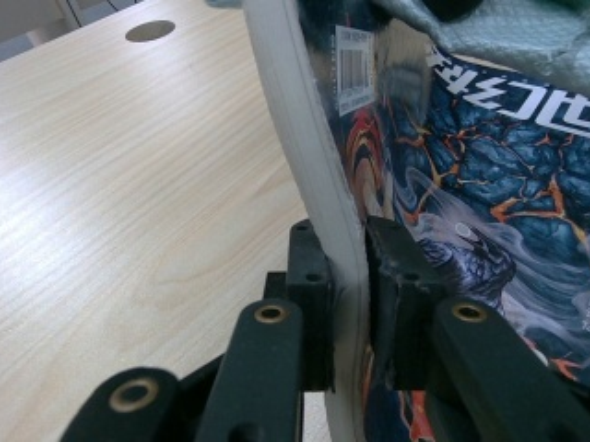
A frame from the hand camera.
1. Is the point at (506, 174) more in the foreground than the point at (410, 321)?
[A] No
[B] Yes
A
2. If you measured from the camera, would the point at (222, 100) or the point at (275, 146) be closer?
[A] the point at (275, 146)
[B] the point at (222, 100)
A
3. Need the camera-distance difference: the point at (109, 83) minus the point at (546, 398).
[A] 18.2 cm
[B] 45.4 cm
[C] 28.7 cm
C
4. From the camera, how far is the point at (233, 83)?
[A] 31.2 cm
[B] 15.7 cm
A
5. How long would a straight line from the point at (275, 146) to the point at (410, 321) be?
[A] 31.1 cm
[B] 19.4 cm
B
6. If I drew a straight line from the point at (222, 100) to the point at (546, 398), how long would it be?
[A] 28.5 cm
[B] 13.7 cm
A
